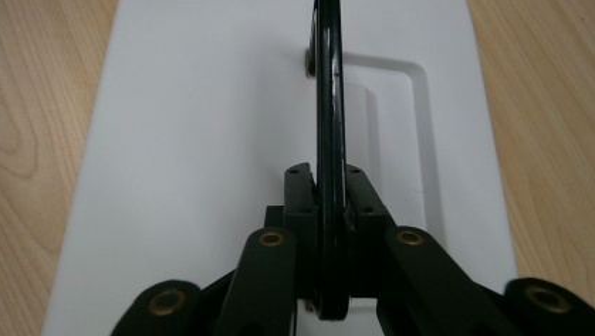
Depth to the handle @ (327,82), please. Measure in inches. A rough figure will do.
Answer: Maybe 4 inches.
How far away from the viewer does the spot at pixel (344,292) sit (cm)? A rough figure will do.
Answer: It's roughly 8 centimeters from the lens.
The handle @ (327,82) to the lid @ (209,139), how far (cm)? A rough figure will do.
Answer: My estimate is 8 centimeters.
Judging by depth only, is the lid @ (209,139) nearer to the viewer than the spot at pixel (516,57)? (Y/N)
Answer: Y
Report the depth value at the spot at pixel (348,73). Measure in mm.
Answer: Around 174 millimeters.
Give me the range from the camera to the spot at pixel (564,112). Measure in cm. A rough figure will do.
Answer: I'd say 20 centimeters.
